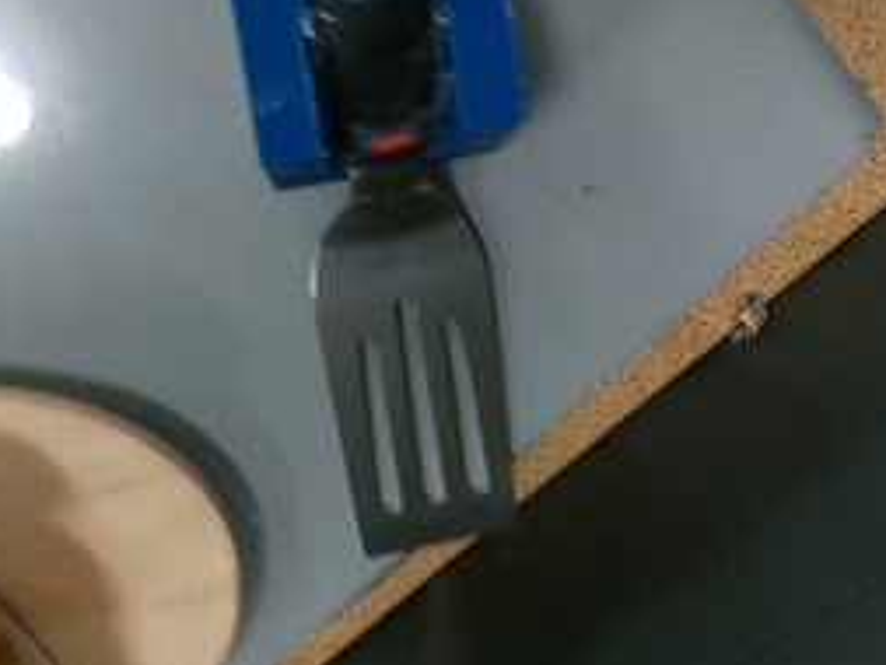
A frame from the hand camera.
<question>Where along the depth axis is the round wooden board, counting from the camera? In inches, please.</question>
<answer>It's 9.8 inches away.</answer>
<question>what's the real distance the round wooden board located at x=82, y=516 to the shiny metal spatula blade located at x=407, y=327
In inches, please.</question>
<answer>Close to 3.5 inches.</answer>
<question>Do you know how wide the shiny metal spatula blade is? In inches, please.</question>
<answer>Around 1.7 inches across.</answer>
